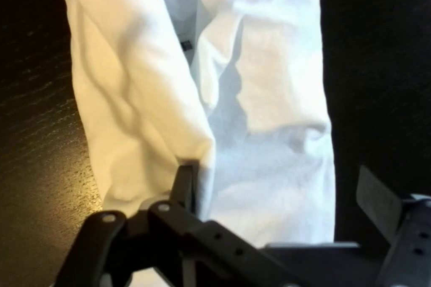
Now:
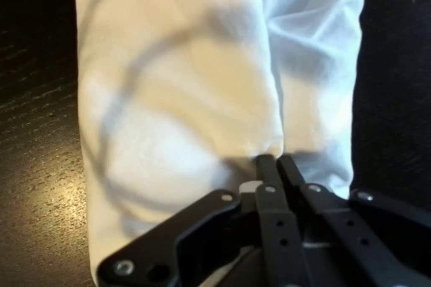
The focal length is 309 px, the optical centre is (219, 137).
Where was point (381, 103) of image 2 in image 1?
[408, 71]
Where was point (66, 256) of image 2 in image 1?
hidden
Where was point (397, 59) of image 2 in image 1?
[422, 30]
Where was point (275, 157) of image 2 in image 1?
moved
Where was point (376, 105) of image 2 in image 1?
[403, 74]
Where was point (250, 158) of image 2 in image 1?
moved
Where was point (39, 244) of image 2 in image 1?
hidden
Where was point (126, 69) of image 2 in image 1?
hidden
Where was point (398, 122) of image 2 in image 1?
[425, 87]
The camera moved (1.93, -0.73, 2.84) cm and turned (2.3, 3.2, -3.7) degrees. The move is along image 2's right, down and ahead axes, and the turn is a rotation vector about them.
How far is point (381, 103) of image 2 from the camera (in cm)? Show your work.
Same point in image 1: (408, 71)
Lens distortion: small
Without the rotation = (408, 71) rotated by (-2.3, -3.2, 3.7) degrees = (387, 97)
Shift in x = 387 - 381 = 6 px, too small to triangulate
Depth by eye: about 20.0 cm
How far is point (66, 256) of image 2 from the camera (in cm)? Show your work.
Same point in image 1: hidden, so can't triangulate
Depth by eye: about 19.4 cm
